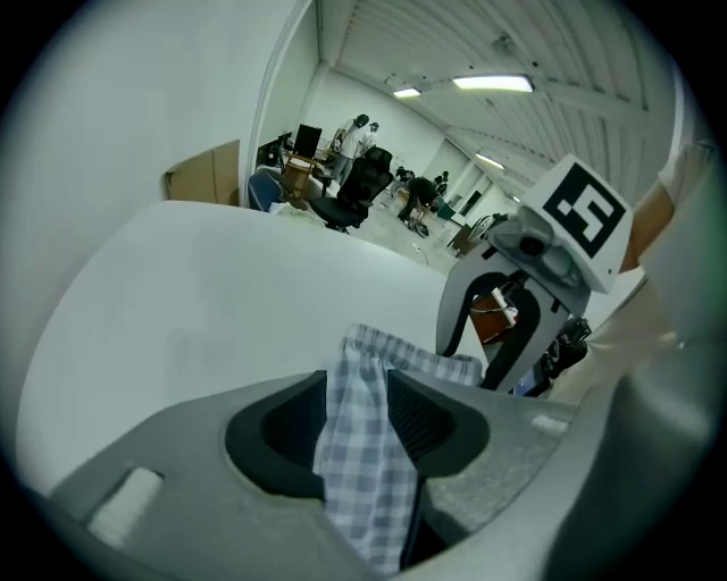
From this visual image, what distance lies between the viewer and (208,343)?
0.115m

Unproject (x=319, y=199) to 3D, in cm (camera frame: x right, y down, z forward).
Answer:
(-43.6, -98.3, 175.0)

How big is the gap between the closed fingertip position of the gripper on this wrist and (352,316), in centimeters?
8.6

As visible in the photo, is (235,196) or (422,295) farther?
(235,196)

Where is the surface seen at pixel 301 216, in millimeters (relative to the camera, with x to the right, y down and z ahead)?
(-418, -521, 1158)

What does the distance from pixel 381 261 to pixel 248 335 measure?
21.4 centimetres

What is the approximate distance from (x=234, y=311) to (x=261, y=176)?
1.163m

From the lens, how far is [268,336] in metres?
0.142

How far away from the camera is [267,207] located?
1028 mm

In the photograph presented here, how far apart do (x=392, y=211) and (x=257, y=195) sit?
3317 mm

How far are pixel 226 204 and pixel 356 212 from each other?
1373 millimetres

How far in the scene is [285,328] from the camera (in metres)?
0.153

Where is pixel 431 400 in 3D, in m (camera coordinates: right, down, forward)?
(0.029, 0.046, 0.059)

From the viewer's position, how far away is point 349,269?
23.6 cm

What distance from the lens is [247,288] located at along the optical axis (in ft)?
0.525

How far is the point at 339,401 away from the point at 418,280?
0.225 m

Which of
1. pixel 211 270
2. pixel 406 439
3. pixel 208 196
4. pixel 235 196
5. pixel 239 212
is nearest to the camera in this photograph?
pixel 406 439

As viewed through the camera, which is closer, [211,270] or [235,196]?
[211,270]

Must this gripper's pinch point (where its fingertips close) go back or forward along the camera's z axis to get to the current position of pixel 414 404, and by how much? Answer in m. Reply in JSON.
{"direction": "back", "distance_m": 0.039}

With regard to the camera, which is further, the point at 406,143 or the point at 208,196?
the point at 406,143

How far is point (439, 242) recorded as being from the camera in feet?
12.098

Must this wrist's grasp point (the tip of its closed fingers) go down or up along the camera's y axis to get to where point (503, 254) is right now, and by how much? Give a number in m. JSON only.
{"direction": "up", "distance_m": 0.081}

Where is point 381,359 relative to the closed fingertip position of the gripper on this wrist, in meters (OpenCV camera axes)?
(0.013, 0.017, 0.050)

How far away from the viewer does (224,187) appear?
65.7 cm

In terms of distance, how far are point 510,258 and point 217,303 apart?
0.263 metres

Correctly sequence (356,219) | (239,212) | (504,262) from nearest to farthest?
(504,262)
(239,212)
(356,219)

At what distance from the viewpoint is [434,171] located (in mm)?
4448
